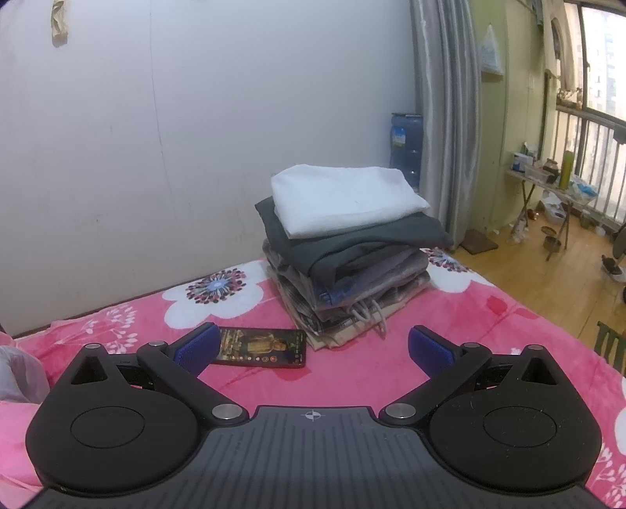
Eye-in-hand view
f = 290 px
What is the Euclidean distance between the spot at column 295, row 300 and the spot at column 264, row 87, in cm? 96.0 centimeters
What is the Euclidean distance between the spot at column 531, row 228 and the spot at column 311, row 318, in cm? 215.4 centimeters
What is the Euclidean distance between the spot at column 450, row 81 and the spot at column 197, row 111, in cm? 113.7 centimeters
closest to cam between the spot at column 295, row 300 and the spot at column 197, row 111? the spot at column 295, row 300
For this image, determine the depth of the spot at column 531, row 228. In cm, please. 178.1 centimeters
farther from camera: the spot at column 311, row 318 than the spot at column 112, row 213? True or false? false
